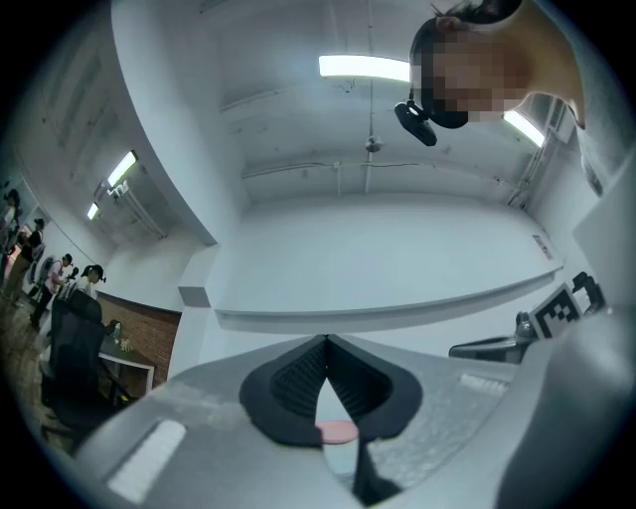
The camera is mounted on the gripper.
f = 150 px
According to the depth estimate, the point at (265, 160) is 178 centimeters from the camera.
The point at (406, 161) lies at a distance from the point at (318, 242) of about 153 centimeters.
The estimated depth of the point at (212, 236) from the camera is 130 centimeters.
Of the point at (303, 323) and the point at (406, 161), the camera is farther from the point at (406, 161).
